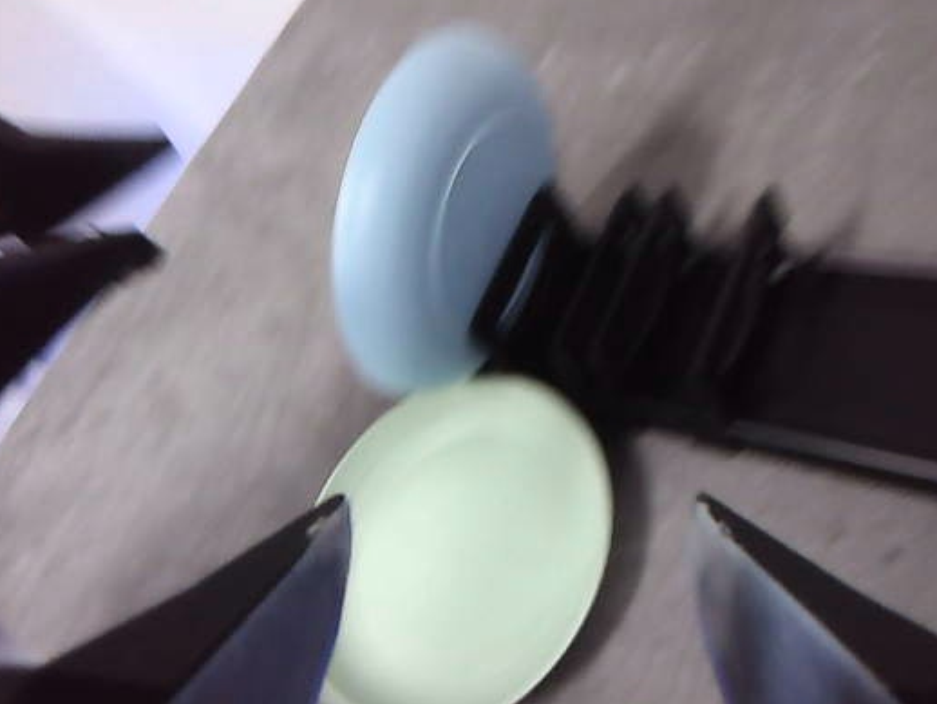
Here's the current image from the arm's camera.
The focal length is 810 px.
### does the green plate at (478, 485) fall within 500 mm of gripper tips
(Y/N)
Y

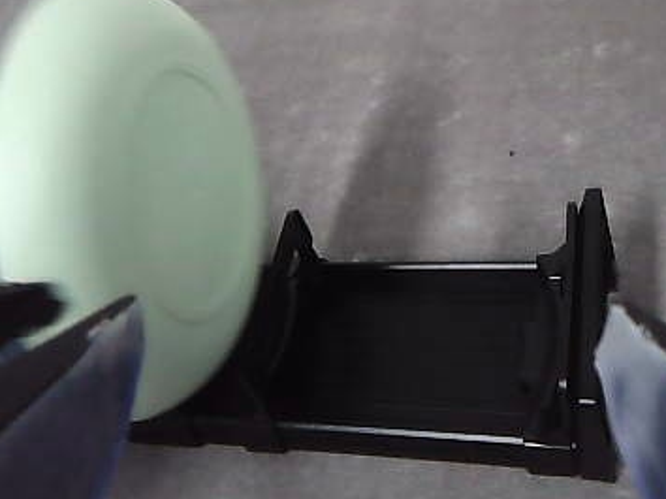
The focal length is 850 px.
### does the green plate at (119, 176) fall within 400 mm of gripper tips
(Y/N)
Y

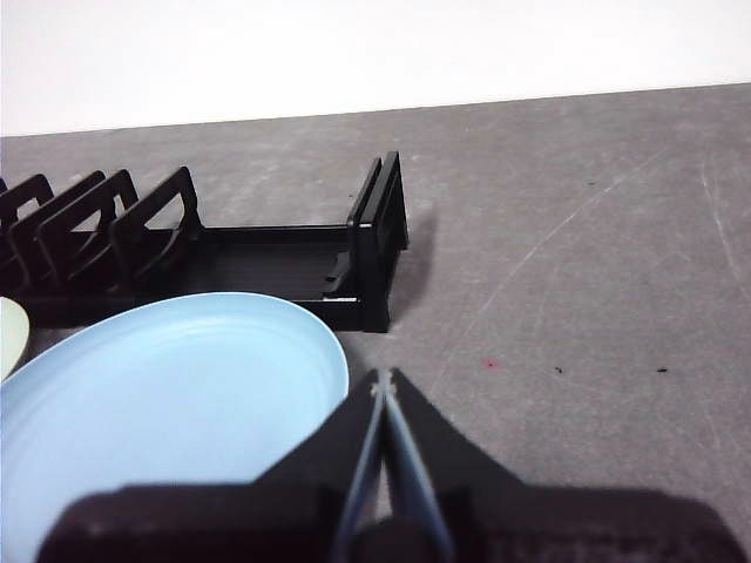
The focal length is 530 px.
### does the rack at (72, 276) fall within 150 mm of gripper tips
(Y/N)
N

